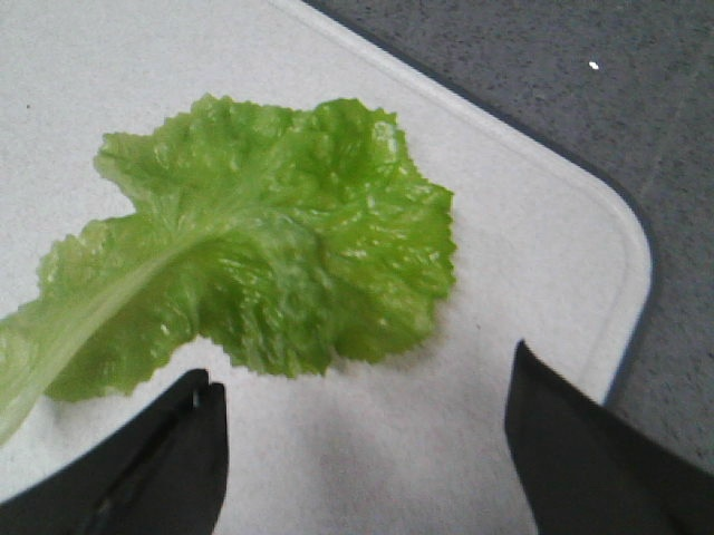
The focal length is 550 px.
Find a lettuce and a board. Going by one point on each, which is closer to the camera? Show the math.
Lettuce: pixel (256, 274), depth ≈ 18.3 cm
Board: pixel (537, 268), depth ≈ 21.6 cm
Comparison: 18.3 < 21.6
Closer to the camera: lettuce
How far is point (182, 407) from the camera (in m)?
0.095
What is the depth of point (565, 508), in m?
0.089
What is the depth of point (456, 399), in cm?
19.3
